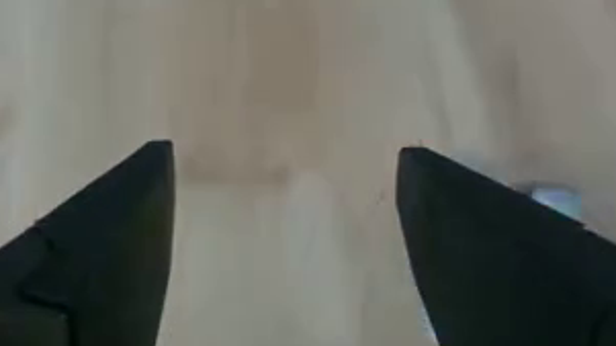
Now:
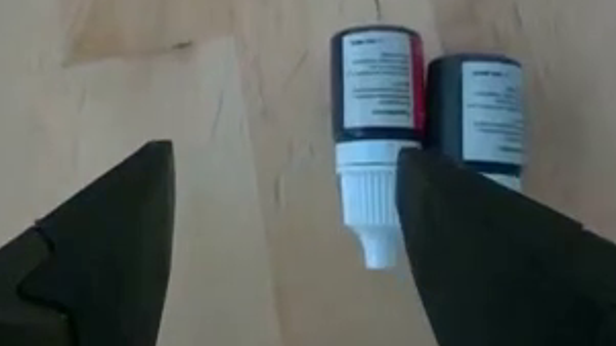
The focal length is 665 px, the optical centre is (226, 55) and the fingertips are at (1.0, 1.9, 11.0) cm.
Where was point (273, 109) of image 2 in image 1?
[359, 238]
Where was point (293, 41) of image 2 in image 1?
[376, 180]
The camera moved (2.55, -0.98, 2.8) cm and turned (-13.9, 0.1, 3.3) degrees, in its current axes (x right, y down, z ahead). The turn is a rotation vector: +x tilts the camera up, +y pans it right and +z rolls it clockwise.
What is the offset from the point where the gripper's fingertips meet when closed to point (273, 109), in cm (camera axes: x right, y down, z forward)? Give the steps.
Same point in image 1: (359, 238)
Lens distortion: small
Corrected for the turn = (359, 238) rotated by (13.9, -0.1, -3.3) degrees = (359, 65)
Disparity in x = 359 - 273 = 86 px
Pixels from centre = 359 - 226 = 133 px
Depth = (focal length * move right - pixels from centre * move ahead) / disparity = (665 * 2.55 - 133 * 2.8) / 86 = (1695.75 - 372.4) / 86 = 1323.35 / 86 = 15.4 cm
Right of the camera = (x - centre x) * depth / focal length = (273 - 226) * 15.4 / 665 = 1.1 cm
Down from the camera = (y - centre y) * depth / focal length = (109 - 55) * 15.4 / 665 = 1.3 cm
From the fingertips = (right, down, depth) - fingertips = (1.1, 1.3, 15.4) - (1.0, 1.9, 11.0) = (0.1, -0.6, 4.4) cm
Is that point where the fingertips would close? no
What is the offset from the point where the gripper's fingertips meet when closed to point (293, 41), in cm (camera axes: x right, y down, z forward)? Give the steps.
Same point in image 1: (376, 180)
Lens distortion: small
Corrected for the turn = (376, 180) rotated by (13.9, -0.1, -3.3) degrees = (375, 9)
Disparity in x = 375 - 293 = 82 px
Pixels from centre = 375 - 226 = 149 px
Depth = (focal length * move right - pixels from centre * move ahead) / disparity = (665 * 2.55 - 149 * 2.8) / 82 = (1695.75 - 417.2) / 82 = 1278.55 / 82 = 15.6 cm
Right of the camera = (x - centre x) * depth / focal length = (293 - 226) * 15.6 / 665 = 1.6 cm
Down from the camera = (y - centre y) * depth / focal length = (41 - 55) * 15.6 / 665 = -0.3 cm
From the fingertips = (right, down, depth) - fingertips = (1.6, -0.3, 15.6) - (1.0, 1.9, 11.0) = (0.6, -2.2, 4.6) cm
Is that point where the fingertips would close? no
